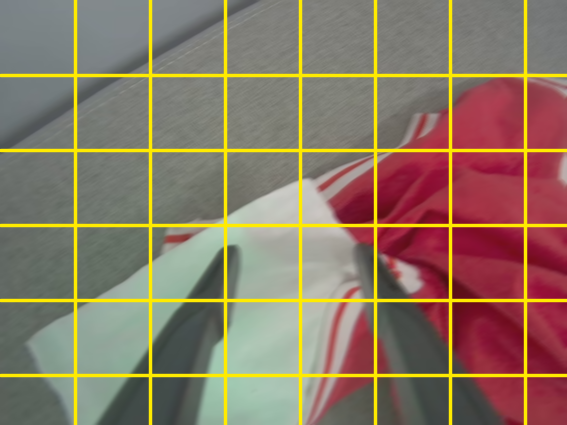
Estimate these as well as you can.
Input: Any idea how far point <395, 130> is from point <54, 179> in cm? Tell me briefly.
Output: 18.4 cm or so.
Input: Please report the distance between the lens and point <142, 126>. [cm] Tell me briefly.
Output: Roughly 14.6 cm.
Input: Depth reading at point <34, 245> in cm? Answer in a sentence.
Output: That's 12.7 cm.
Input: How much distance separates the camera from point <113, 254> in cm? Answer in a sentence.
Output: The depth is 13.4 cm.
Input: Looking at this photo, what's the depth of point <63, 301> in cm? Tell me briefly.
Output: Around 12.8 cm.
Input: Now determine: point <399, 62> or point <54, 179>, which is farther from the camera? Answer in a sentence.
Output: Point <399, 62> is the farther one.
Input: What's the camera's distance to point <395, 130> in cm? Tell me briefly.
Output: Roughly 18.0 cm from the viewpoint.
